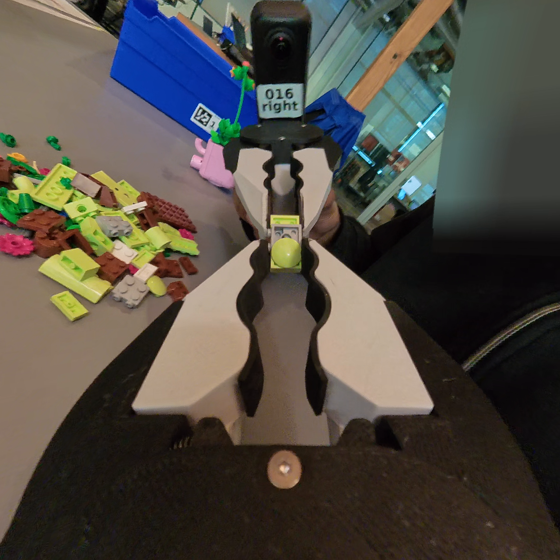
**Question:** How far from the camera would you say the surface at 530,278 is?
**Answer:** 19.8 cm

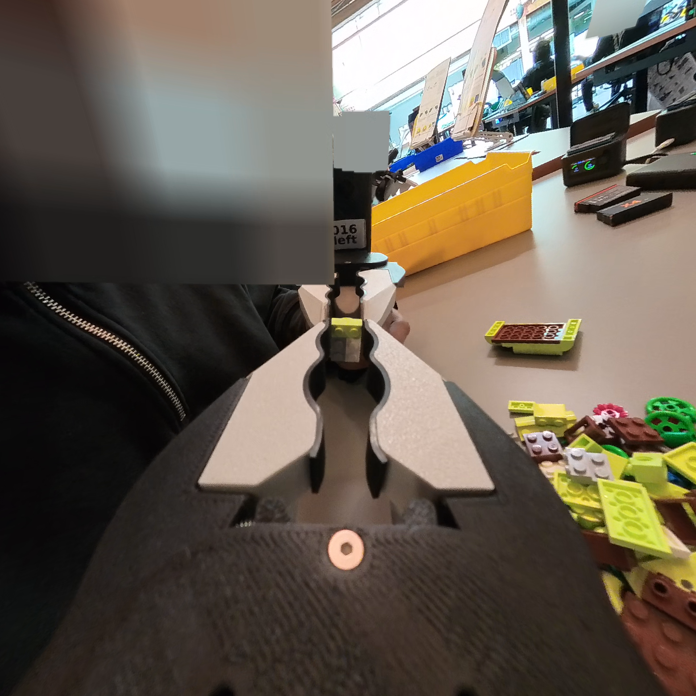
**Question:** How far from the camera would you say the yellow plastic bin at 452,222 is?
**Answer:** 43.9 cm

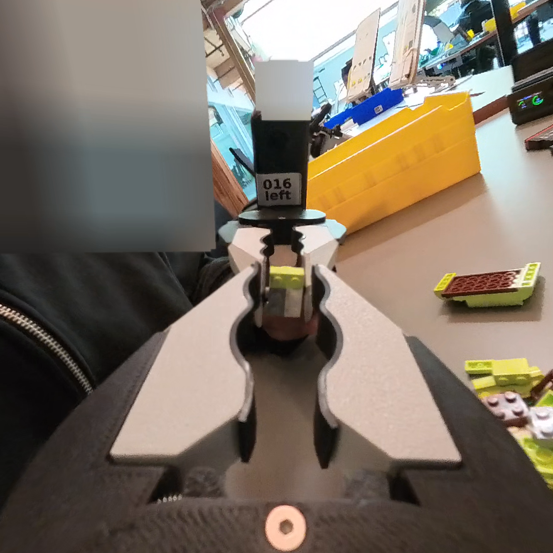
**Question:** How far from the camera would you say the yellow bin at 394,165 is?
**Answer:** 45.2 cm

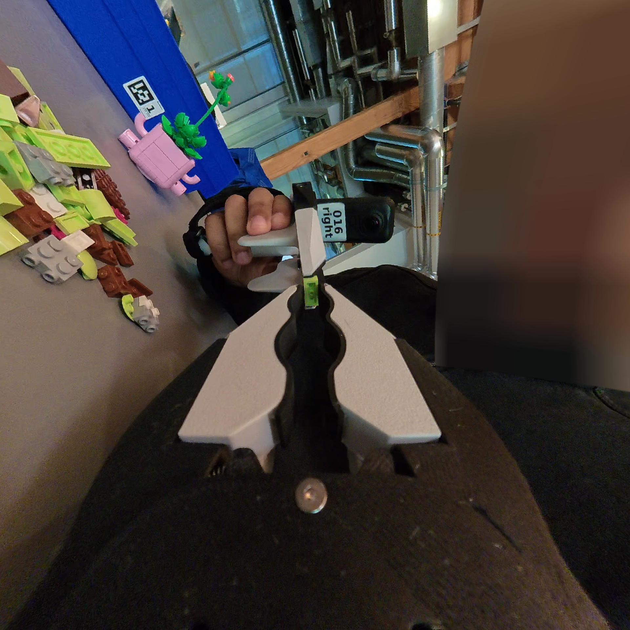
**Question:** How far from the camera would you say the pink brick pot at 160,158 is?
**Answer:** 29.0 cm

